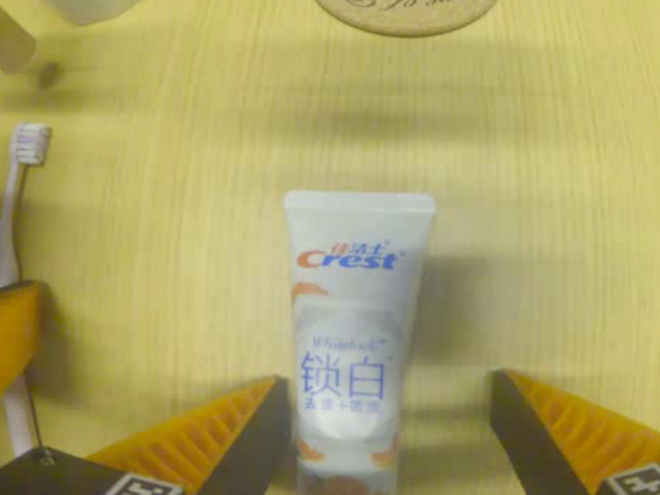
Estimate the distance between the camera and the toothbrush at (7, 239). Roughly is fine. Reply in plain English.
The distance from the camera to the toothbrush at (7, 239) is 167 mm.
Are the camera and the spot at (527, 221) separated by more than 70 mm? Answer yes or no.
Yes.
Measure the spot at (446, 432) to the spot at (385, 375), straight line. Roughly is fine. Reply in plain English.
The vector from the spot at (446, 432) to the spot at (385, 375) has a length of 45 mm.
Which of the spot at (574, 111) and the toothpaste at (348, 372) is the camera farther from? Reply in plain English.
Between the toothpaste at (348, 372) and the spot at (574, 111), the one that lies farther from the camera is the spot at (574, 111).
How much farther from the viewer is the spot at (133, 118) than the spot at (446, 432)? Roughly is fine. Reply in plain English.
The extra depth of the spot at (133, 118) over the spot at (446, 432) is 28 mm.
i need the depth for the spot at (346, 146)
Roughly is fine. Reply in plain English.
Looking through the camera, the spot at (346, 146) is about 158 mm away.
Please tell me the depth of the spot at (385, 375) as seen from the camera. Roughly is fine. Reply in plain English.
Measured from the camera, the spot at (385, 375) is 125 mm away.
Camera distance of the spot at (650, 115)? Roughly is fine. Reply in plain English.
The camera sees the spot at (650, 115) at a depth of 143 mm.
